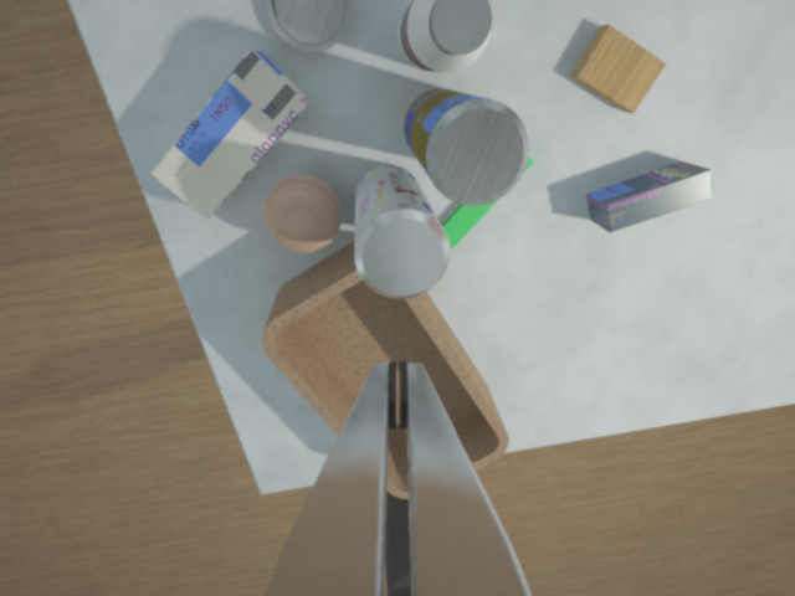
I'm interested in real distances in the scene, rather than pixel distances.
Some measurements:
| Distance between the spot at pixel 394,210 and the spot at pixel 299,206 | 9.8 centimetres |
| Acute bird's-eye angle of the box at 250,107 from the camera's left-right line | 44 deg |
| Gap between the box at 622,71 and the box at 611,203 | 5.3 centimetres |
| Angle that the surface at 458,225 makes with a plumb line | 90 deg |
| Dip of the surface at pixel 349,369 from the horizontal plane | 0 deg |
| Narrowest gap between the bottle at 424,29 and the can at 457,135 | 1.2 centimetres |
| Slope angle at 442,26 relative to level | 0 deg |
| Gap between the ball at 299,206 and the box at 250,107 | 1.8 centimetres |
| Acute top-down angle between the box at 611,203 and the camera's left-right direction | 19 deg |
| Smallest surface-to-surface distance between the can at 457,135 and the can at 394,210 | 1.3 centimetres |
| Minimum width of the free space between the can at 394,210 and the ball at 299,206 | 1.0 centimetres |
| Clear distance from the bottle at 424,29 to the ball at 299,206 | 10.1 centimetres |
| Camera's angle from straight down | 26 deg |
